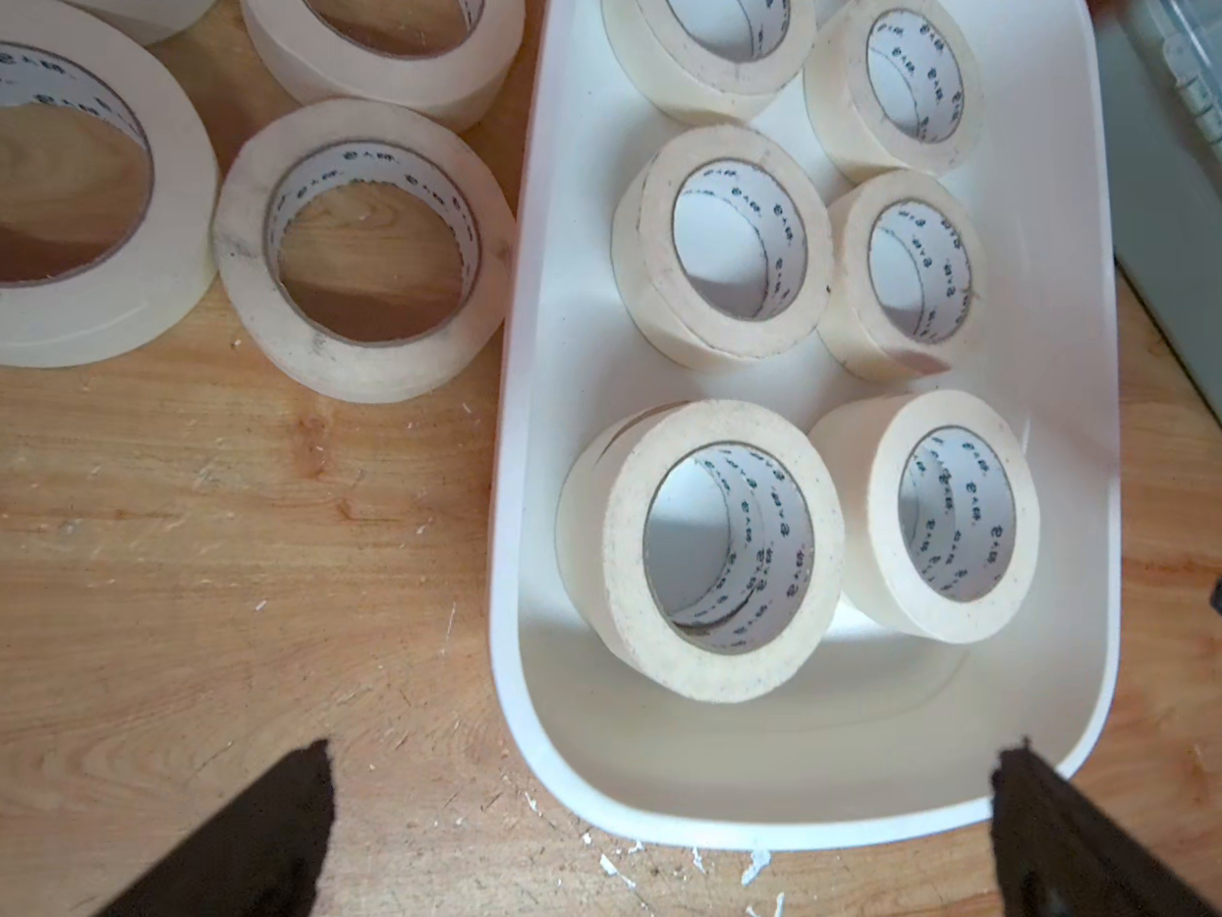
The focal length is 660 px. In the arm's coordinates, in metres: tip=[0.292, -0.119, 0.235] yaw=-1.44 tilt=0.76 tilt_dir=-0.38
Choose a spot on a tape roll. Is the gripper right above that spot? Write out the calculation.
Tape roll: at (696, 512)
Going straight down, the gripper lands at: (437, 614)
Offset right in the picture ≈ 0.127 m
Offset up in the picture ≈ 0.043 m
Picture right, in the arm's axes = (cos(yaw), sin(yaw)) = (cos(-1.44), sin(-1.44)) = (0.130, -0.991)
Picture up, in the arm's axes = (-sin(yaw), cos(yaw)) = (0.991, 0.130)
Move = offset right × picture right + offset up × picture up = 0.127 × (0.130, -0.991) + 0.043 × (0.991, 0.130) = (0.059, -0.120) m
New position = tip + move = (0.292, -0.119) + (0.059, -0.120) = (0.351, -0.239) m
Length of the move = √(0.059² + (-0.120)²) = 0.134 m
Lined up (within 0.02 m)? 0.134 ≥ 0.02, so no
